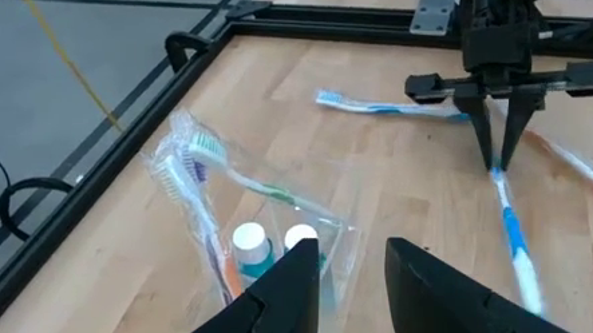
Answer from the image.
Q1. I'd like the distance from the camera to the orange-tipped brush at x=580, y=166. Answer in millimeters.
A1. 417 mm.

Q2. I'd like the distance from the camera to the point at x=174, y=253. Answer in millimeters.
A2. 415 mm.

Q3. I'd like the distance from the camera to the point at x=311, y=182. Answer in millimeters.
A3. 458 mm.

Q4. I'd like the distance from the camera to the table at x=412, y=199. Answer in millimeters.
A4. 424 mm.

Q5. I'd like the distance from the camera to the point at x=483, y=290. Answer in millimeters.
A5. 74 mm.

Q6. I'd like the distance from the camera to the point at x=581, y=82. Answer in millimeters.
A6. 368 mm.

